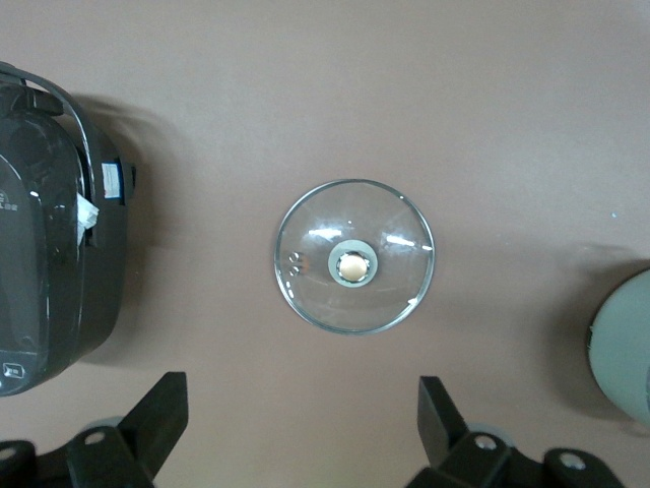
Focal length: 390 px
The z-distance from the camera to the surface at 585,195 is 57.3 centimetres.
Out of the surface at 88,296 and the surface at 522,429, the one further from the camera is the surface at 522,429.
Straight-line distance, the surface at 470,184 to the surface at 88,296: 53.8 centimetres.
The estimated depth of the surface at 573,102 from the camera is 55.2 centimetres.
